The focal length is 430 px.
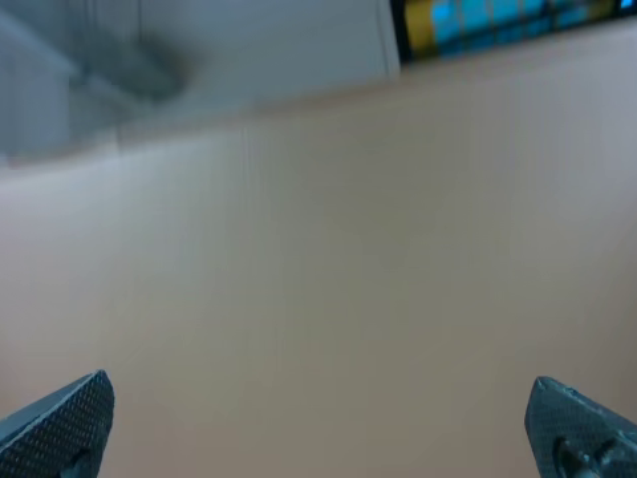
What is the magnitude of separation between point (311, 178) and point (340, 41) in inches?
83.17

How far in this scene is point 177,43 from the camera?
9.326ft

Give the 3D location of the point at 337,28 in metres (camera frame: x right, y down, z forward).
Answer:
(0.115, -1.249, 2.542)

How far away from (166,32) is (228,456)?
2.82 m

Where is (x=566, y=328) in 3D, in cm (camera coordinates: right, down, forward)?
(33.8, 12.2, 58.4)

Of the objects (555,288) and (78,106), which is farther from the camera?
(78,106)

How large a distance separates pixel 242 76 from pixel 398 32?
989mm

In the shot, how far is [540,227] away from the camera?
60.0 cm

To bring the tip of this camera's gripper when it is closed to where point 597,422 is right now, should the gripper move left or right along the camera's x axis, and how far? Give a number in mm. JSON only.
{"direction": "right", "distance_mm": 47}

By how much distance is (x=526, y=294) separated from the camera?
601 millimetres

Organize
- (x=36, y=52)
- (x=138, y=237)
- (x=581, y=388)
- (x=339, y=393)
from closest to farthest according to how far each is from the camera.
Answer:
(x=581, y=388), (x=339, y=393), (x=138, y=237), (x=36, y=52)

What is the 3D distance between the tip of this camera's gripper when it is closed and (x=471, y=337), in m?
0.58

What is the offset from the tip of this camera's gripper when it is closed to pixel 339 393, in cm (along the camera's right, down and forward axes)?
(3.2, 20.5, 57.3)

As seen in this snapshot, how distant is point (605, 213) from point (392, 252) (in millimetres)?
294

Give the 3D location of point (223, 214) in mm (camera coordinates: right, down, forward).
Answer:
(-166, -43, 754)

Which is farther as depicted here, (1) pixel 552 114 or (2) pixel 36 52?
(2) pixel 36 52

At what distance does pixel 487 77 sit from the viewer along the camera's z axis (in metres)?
0.63

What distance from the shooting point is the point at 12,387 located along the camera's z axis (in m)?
0.85

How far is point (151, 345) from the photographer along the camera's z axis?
768mm

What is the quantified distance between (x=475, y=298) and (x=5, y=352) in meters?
0.90

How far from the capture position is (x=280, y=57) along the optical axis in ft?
8.65

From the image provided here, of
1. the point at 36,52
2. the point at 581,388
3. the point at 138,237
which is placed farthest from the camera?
the point at 36,52

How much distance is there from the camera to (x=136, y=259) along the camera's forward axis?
2.620 feet

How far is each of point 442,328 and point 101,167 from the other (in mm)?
702

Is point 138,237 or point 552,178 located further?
point 138,237

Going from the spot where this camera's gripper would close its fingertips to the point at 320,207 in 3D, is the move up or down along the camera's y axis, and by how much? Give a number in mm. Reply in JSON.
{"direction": "up", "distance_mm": 85}

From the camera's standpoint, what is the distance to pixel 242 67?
271.1 centimetres
